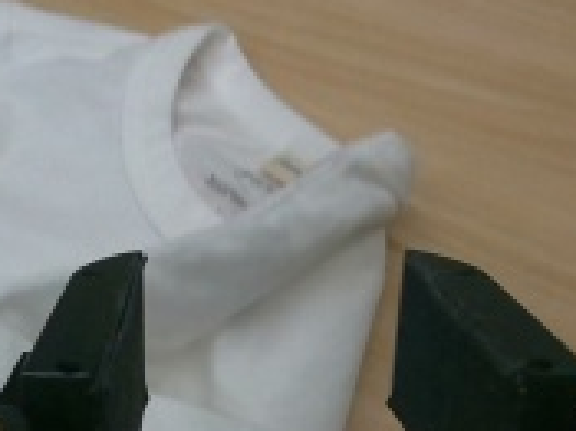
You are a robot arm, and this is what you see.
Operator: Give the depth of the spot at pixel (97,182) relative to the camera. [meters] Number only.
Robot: 0.221
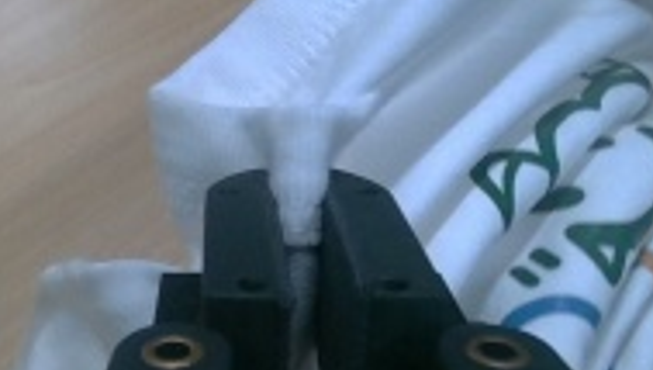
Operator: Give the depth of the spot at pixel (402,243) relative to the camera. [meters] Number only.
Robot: 0.085
